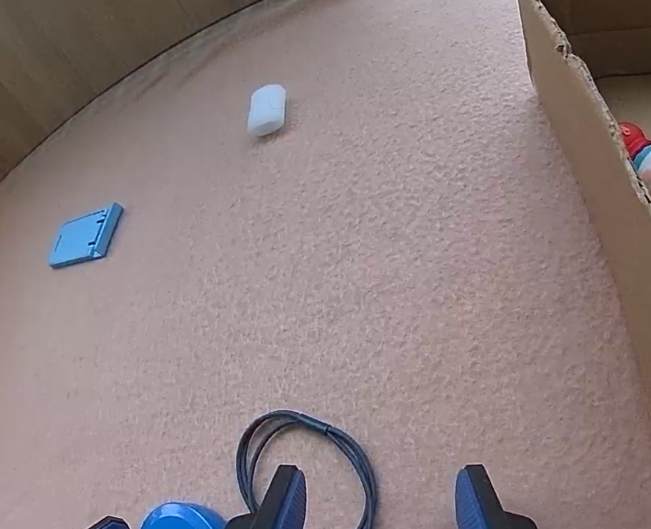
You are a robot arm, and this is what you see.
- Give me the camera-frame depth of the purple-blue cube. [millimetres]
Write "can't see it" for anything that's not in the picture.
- can't see it
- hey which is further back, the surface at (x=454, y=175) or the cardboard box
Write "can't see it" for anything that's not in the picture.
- The surface at (x=454, y=175) lies farther out.
